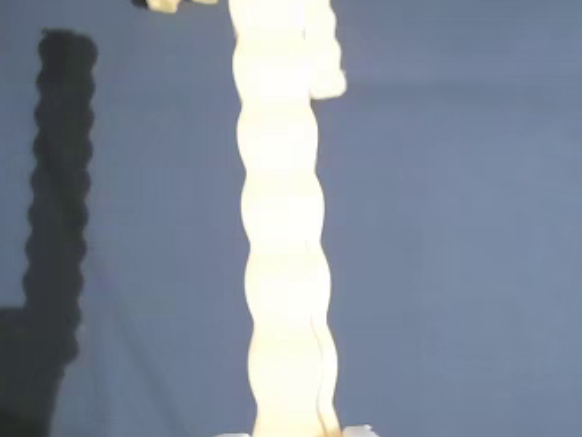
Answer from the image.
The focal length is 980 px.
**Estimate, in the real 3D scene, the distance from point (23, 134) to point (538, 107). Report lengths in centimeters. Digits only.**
13.8

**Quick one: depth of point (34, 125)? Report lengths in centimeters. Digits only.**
25.1

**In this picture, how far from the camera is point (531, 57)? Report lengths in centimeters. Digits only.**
25.7

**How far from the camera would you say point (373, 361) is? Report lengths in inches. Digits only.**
9.8

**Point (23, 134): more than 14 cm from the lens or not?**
Yep.

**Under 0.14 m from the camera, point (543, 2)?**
Nope.

